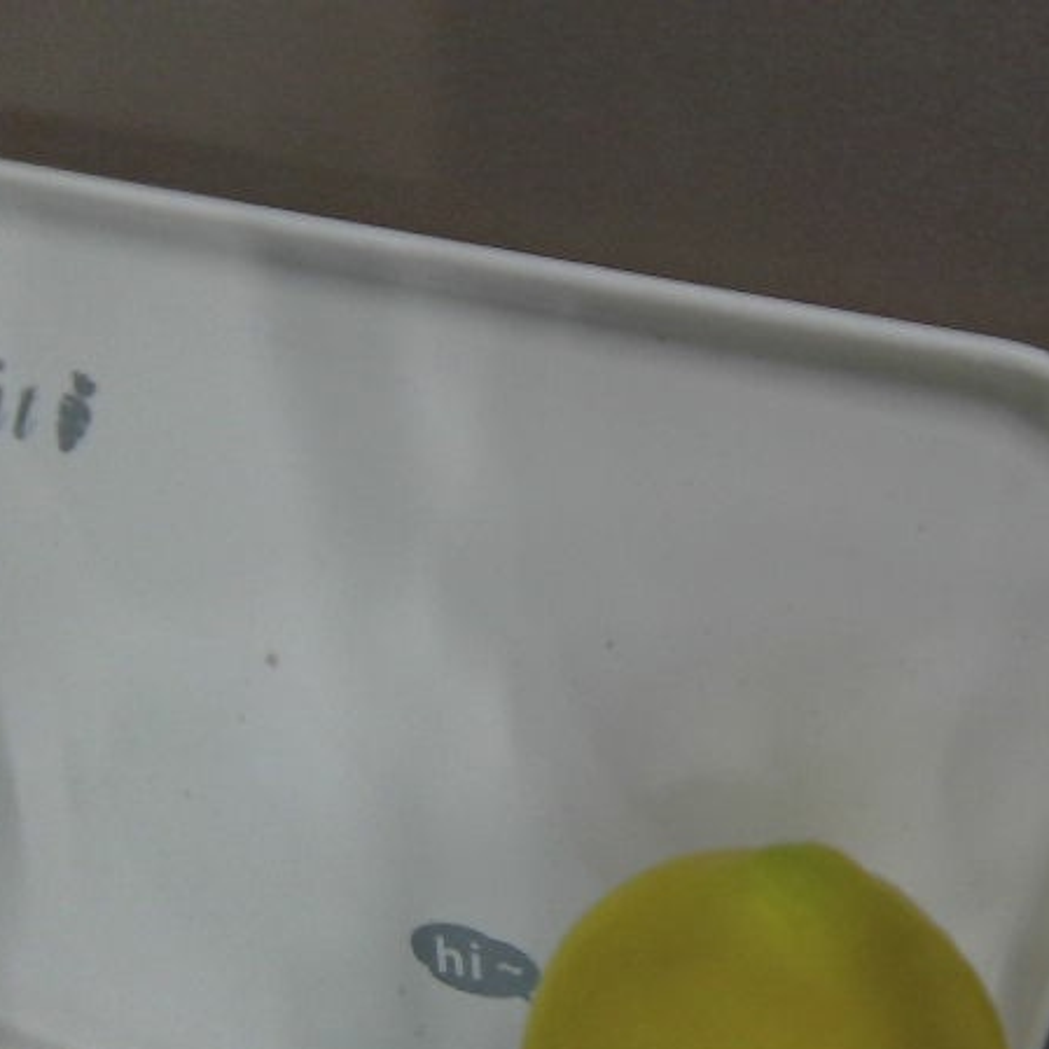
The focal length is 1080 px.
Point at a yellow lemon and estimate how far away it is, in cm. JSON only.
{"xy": [762, 994], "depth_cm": 12.3}
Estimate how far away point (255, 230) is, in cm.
18.0
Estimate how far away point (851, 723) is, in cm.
17.9
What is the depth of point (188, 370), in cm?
19.6
